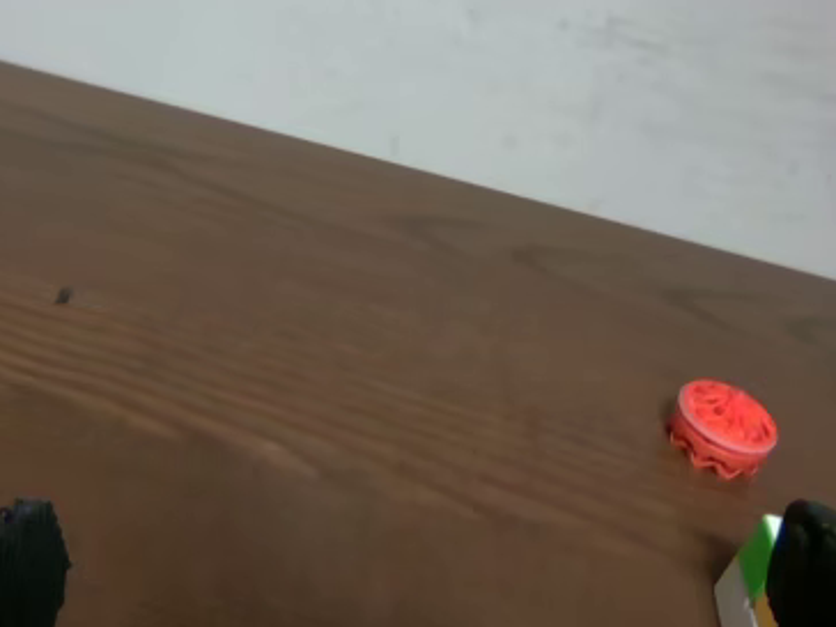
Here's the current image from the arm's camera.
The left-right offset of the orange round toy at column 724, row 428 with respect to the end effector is 6.3 inches right.
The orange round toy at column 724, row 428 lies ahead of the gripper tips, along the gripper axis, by 9.2 inches.
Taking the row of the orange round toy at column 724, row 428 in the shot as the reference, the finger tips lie below it.
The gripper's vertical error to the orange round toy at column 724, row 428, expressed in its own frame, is 6.3 inches down.
